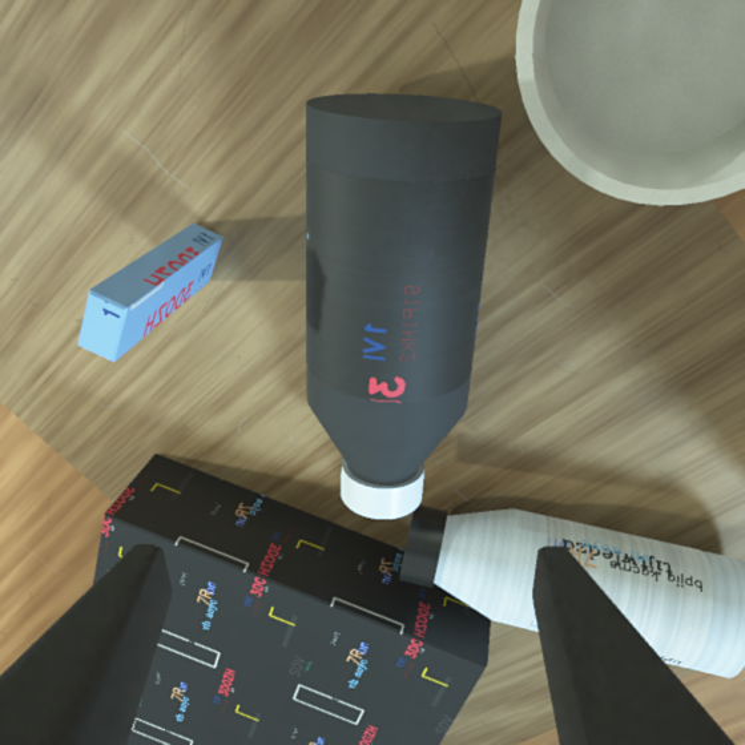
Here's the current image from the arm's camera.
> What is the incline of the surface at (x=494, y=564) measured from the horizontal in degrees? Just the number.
42
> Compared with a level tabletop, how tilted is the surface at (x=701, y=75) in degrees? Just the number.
0
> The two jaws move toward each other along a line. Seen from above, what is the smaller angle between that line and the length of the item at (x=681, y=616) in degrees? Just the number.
8
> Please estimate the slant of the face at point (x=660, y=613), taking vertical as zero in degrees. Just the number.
61
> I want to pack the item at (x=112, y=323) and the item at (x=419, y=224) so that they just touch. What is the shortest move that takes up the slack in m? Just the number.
0.040
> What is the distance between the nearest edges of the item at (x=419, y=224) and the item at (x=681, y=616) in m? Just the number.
0.011
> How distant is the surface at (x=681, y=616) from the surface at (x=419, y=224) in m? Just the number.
0.166
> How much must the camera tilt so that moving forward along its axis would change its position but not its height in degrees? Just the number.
61
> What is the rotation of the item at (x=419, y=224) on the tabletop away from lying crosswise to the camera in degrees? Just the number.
88
